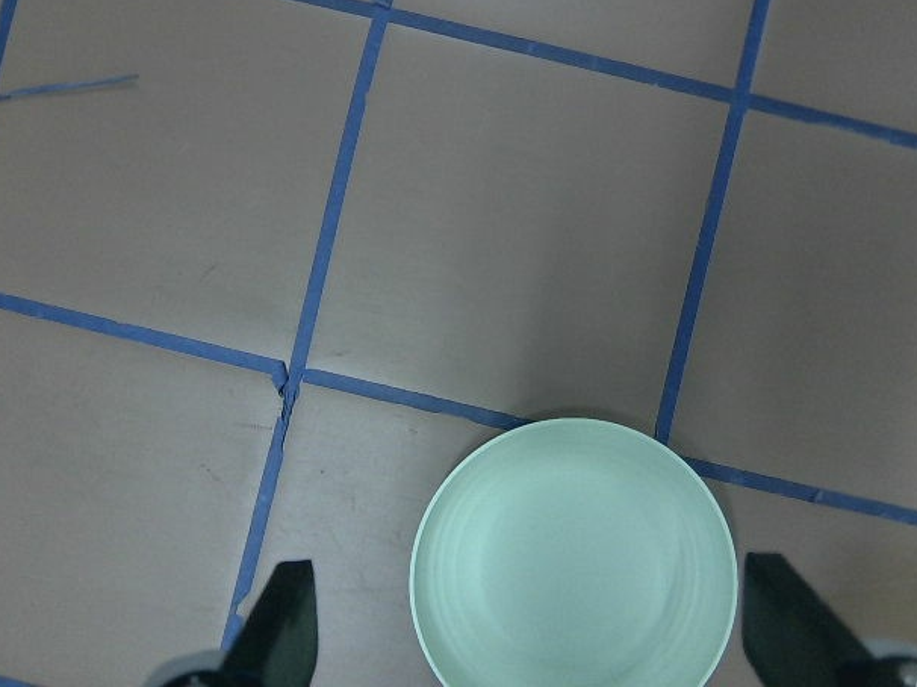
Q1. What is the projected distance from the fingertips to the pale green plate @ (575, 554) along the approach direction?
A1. 27.8 cm or so.

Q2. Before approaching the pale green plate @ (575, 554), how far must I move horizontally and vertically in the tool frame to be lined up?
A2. The gripper should go 5.3 cm to the right and 12.1 cm down.

